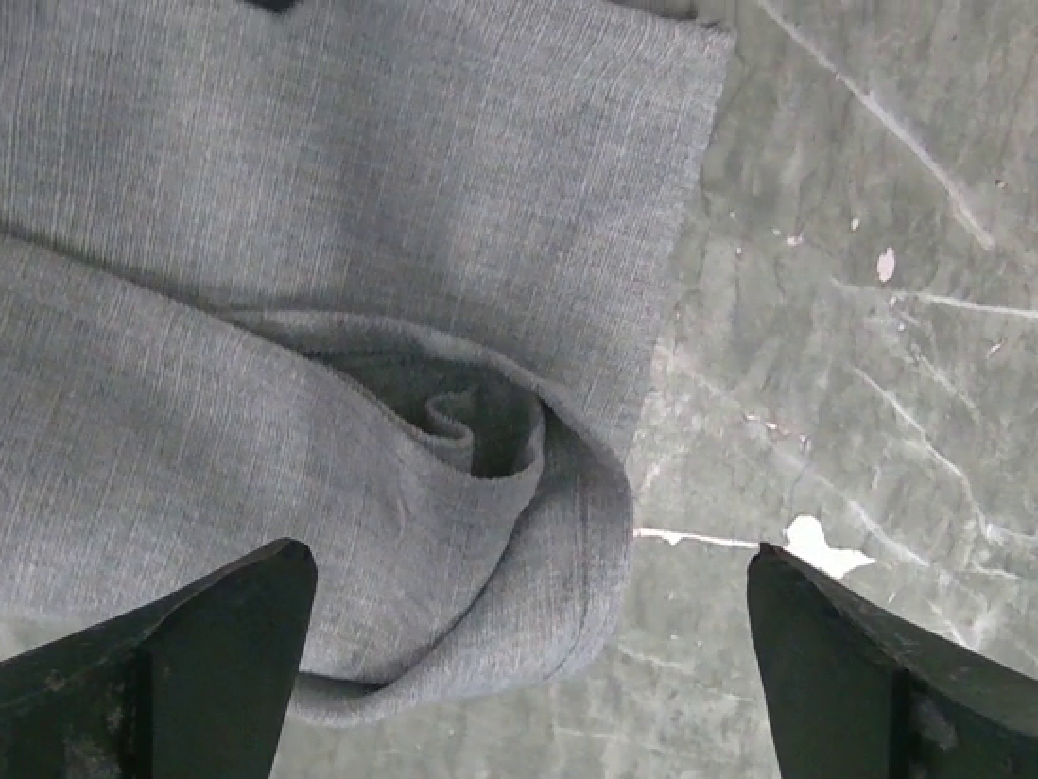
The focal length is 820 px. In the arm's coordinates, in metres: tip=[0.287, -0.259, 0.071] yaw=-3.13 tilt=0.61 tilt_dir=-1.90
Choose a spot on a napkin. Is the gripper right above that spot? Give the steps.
Napkin: at (137, 341)
Going straight down, the gripper lands at: (511, 522)
Offset right in the image ≈ -0.073 m
Offset up in the image ≈ 0.033 m
Image right, in the arm's axes = (cos(yaw), sin(yaw)) = (cos(-3.13), sin(-3.13)) = (-1.000, -0.012)
Image up, in the arm's axes = (-sin(yaw), cos(yaw)) = (0.012, -1.000)
Move = offset right × image right + offset up × image up = -0.073 × (-1.000, -0.012) + 0.033 × (0.012, -1.000) = (0.073, -0.032) m
Goal = tip + move = (0.287, -0.259) + (0.073, -0.032) = (0.360, -0.291) m
Length of the move = √(0.073² + (-0.032)²) = 0.080 m
Lined up (within 0.02 m)? 0.080 ≥ 0.02, so no
